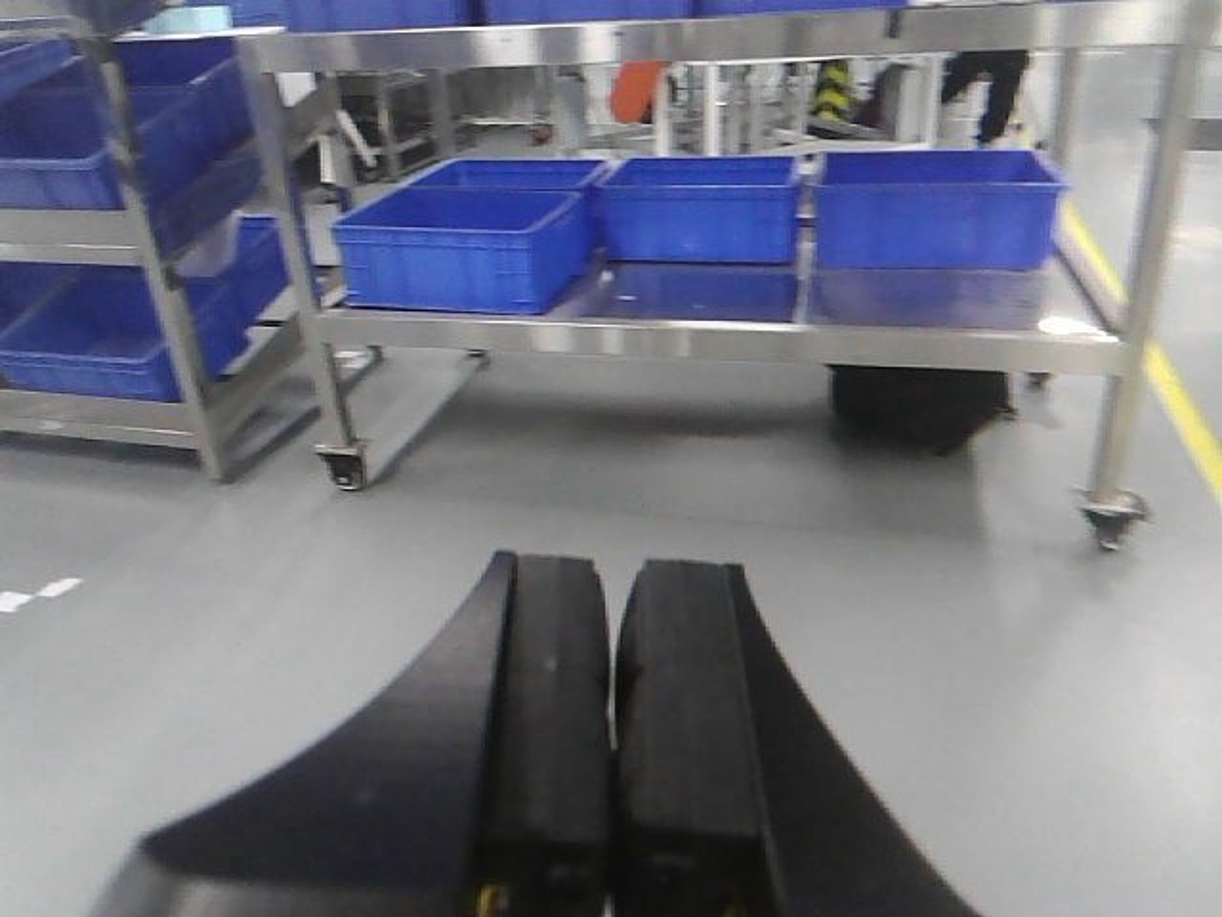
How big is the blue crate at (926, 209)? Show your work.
Physical size ≈ 43.2 cm
Edge pixels: (816, 209), (1056, 209)
Apparent size = 1056 - 816 = 240 px
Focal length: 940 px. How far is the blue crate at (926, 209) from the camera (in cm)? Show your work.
Depth = focal length * physical size / apparent size = 940 * 43.2 / 240 = 169.2 cm
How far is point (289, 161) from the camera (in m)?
1.745
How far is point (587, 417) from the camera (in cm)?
220.7
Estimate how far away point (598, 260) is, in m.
2.083
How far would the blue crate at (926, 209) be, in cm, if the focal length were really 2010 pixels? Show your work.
Depth = focal length * physical size / apparent size = 2010 * 43.2 / 240 = 361.8 cm
